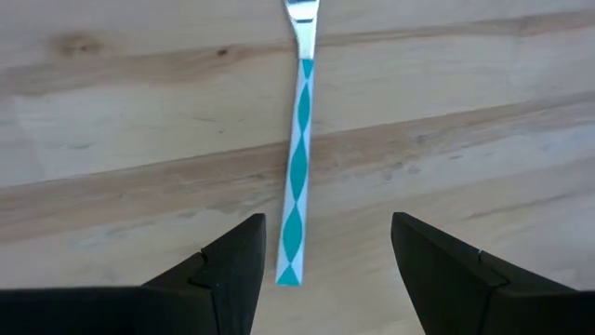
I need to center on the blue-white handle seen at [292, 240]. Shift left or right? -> left
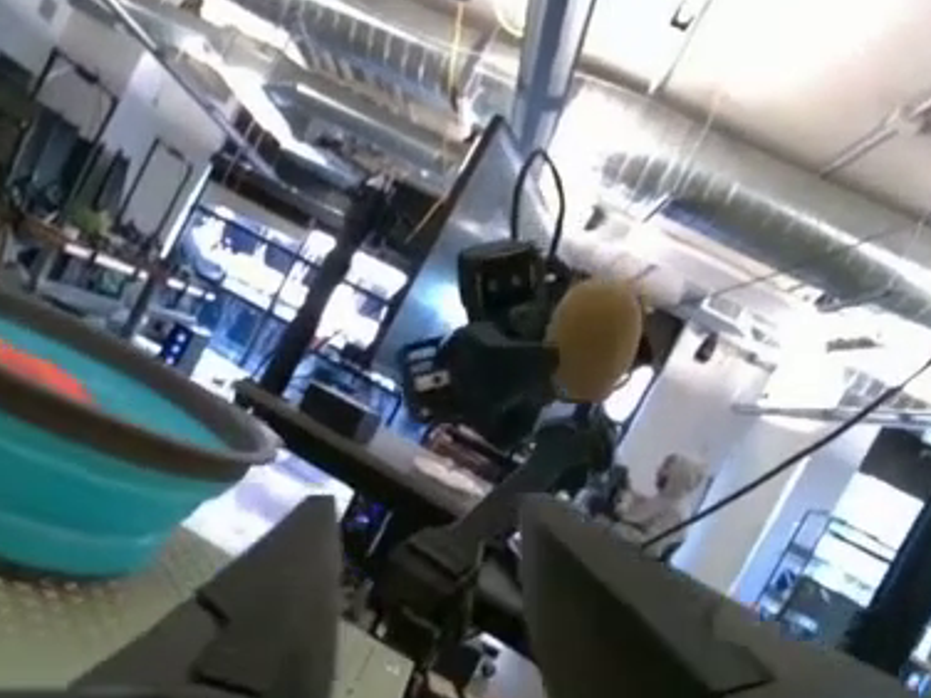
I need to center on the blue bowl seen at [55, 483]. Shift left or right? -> left
